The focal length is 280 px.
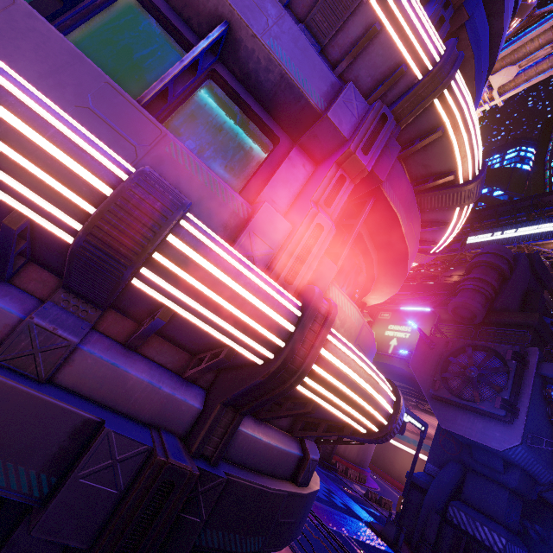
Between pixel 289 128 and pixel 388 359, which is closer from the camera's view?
pixel 289 128

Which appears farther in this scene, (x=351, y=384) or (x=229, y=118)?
(x=229, y=118)

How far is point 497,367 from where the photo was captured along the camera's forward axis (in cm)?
1622

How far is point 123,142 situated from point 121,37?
173 centimetres

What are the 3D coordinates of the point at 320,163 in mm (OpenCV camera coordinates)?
(624, -1614, 3957)

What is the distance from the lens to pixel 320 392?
2787 millimetres

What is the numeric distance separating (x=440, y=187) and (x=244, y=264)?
4.83 m

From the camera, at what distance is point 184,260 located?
2102 mm

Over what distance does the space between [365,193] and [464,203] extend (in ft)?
8.66

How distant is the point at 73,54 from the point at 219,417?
3438 mm

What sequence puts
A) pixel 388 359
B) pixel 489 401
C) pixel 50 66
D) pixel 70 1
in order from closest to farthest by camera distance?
pixel 50 66
pixel 70 1
pixel 489 401
pixel 388 359

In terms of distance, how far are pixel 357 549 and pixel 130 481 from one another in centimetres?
1616

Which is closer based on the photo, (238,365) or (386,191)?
(238,365)

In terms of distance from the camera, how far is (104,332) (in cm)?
266

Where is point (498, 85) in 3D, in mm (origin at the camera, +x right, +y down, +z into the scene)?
(12405, -10664, 15477)

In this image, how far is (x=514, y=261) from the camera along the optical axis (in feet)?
86.1

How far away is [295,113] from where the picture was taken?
369 centimetres

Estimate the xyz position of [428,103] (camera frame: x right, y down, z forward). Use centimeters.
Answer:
(229, -262, 418)

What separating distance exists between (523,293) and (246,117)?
32156mm

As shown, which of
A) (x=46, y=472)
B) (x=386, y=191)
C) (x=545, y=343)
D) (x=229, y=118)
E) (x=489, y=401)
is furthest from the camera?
(x=545, y=343)

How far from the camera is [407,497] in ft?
66.5

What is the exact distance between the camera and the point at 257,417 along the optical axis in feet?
10.8

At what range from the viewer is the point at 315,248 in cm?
301
